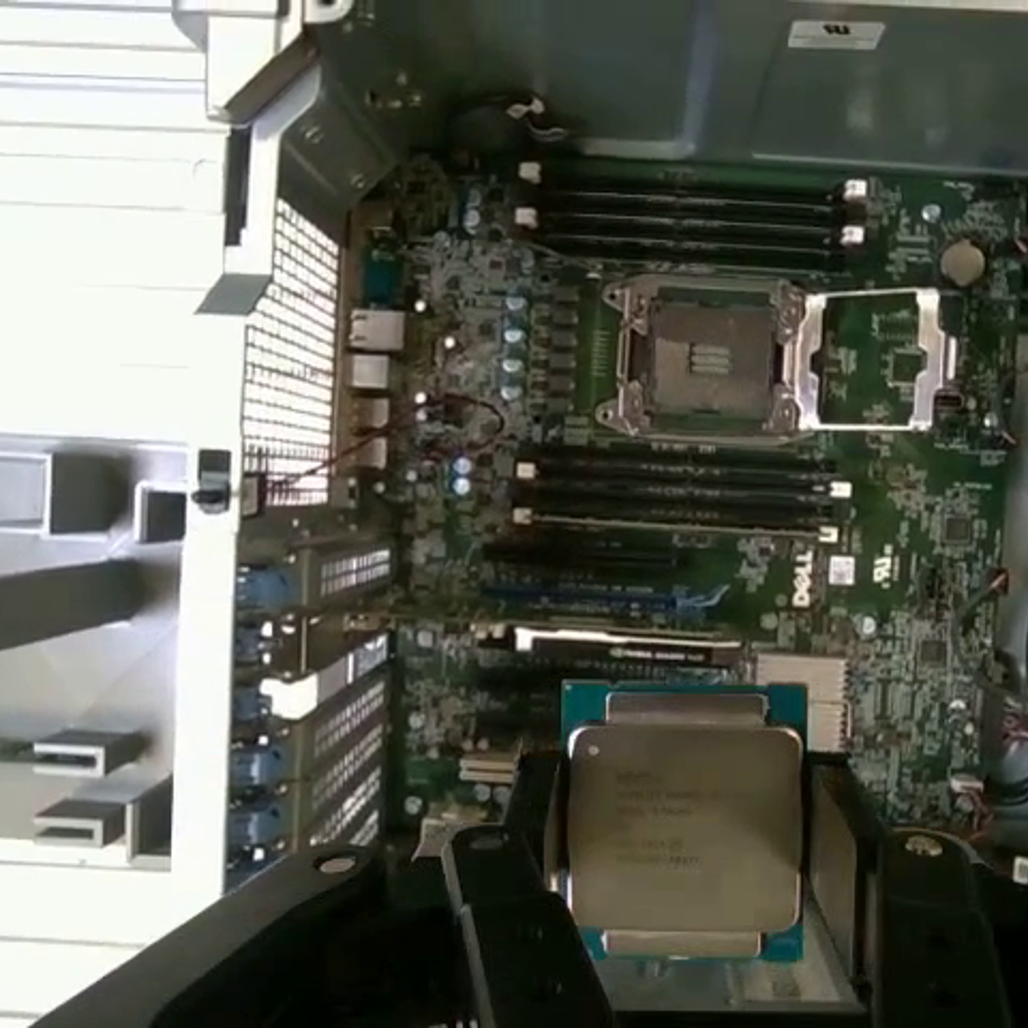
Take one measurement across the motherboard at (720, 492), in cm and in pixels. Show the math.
Actual span ~ 29.9 cm
Opposite edges: (367, 492), (1003, 492)
Apparent span = 1003 - 367 = 636 px
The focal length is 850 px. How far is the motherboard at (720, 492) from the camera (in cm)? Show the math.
Distance from the camera = focal length * actual span / apparent span = 850 * 29.9 / 636 = 40.0 cm
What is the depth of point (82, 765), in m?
0.406
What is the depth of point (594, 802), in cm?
15.7
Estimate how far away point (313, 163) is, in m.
0.298
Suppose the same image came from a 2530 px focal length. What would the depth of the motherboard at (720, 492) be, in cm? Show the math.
Distance from the camera = focal length * actual span / apparent span = 2530 * 29.9 / 636 = 118.9 cm
